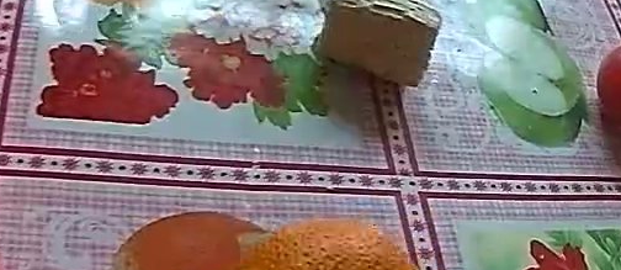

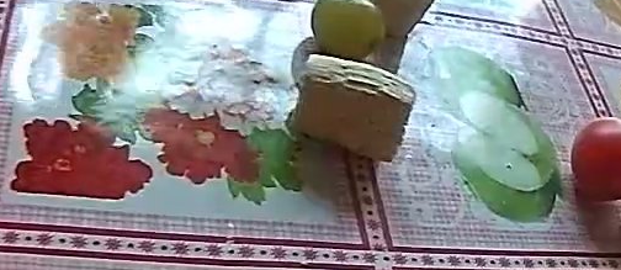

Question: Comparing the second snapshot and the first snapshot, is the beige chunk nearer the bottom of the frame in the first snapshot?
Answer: no

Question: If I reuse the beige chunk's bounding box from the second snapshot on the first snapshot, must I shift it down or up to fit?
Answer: up

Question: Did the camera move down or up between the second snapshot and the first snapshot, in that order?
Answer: down

